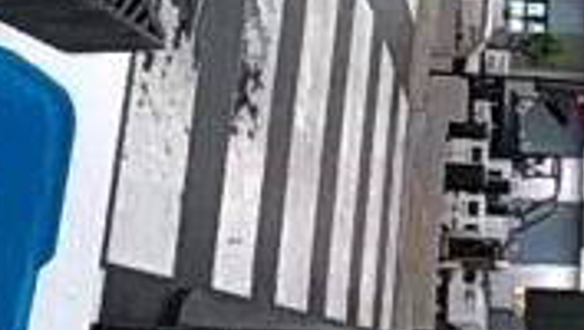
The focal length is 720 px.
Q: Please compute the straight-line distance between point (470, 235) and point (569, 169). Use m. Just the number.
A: 1.79
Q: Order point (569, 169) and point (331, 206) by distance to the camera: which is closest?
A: point (331, 206)
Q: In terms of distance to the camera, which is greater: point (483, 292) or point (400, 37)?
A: point (483, 292)
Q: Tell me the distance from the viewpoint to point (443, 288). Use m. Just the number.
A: 9.35
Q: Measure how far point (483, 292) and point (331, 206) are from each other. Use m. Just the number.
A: 6.04
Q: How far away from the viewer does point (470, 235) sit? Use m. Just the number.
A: 9.64
